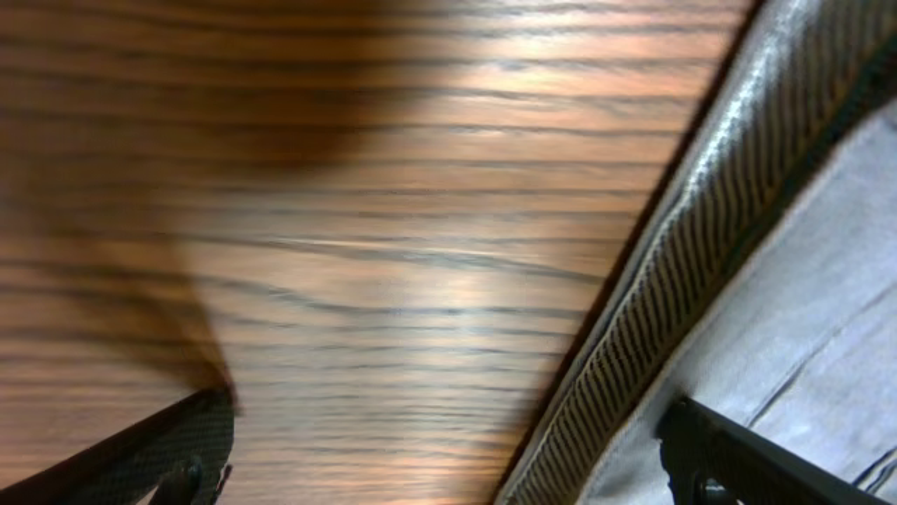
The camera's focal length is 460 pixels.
whats the distance gripper tips -> the grey cloth seen at [782, 359]
I need it in mm. Answer in a sentence.
It's 78 mm.
